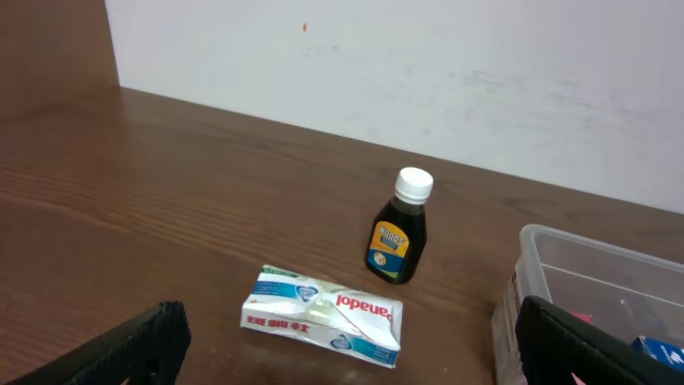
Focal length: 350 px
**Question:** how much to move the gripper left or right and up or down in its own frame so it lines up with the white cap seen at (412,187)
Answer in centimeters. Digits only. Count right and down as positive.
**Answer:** (5.6, 5.1)

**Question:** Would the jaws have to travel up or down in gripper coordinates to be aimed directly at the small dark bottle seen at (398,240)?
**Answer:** down

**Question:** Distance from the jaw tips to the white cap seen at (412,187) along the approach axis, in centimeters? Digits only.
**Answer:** 19.2

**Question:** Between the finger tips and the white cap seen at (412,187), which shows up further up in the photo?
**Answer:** The white cap seen at (412,187).

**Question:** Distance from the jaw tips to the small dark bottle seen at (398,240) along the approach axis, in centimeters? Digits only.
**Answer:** 19.3

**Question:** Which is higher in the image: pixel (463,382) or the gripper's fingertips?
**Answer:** The gripper's fingertips.

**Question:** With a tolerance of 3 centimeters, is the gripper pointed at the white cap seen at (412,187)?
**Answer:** No.

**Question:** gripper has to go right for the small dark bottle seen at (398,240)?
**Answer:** Yes.

